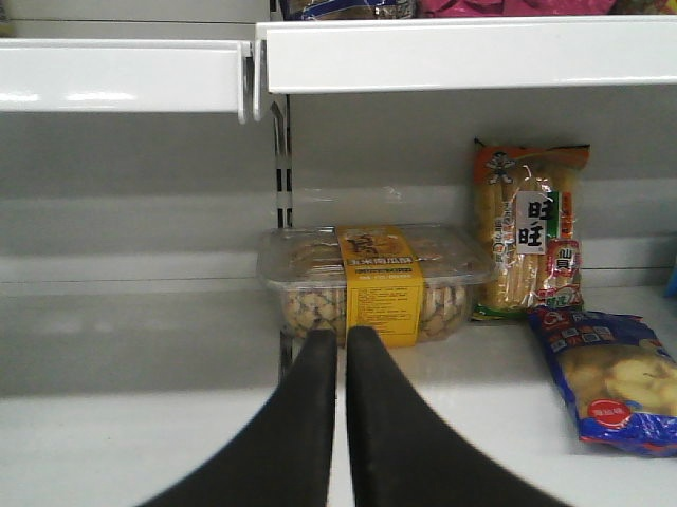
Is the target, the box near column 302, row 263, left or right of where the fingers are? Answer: left
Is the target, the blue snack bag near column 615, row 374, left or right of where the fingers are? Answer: right
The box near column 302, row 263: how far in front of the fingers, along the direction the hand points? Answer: 37.8 centimetres
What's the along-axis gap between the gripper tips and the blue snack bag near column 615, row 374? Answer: 26.2 centimetres
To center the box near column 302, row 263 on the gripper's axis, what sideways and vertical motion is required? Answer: 3.2 centimetres left, then 14.4 centimetres down
